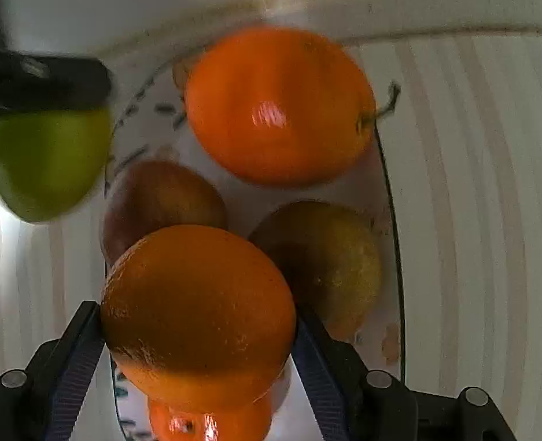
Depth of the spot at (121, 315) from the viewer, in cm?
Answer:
9.5
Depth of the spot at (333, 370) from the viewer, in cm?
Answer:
8.2
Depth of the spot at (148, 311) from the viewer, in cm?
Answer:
9.3
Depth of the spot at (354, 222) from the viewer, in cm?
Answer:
14.0
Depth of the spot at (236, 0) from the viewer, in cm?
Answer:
17.6
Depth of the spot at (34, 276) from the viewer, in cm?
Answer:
23.6
